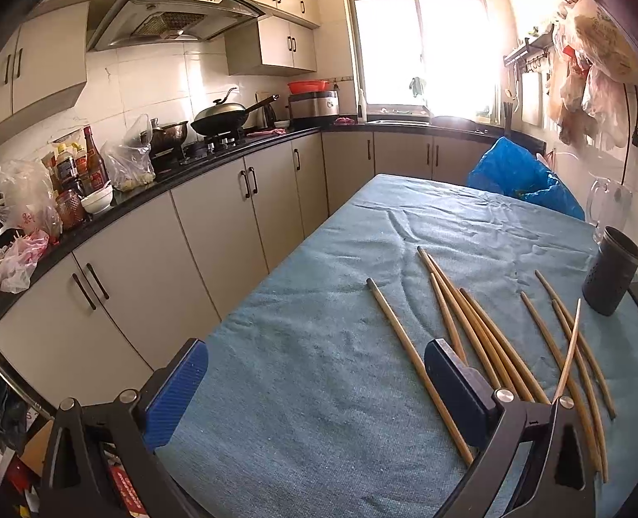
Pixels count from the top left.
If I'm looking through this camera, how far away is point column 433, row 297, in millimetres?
259 millimetres.
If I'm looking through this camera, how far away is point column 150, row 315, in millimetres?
739 millimetres.
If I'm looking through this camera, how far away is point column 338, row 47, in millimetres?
1584 millimetres.
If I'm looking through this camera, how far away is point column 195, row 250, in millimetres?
890 millimetres.
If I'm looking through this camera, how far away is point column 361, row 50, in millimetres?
1611 millimetres.
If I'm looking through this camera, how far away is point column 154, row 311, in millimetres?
752 millimetres.
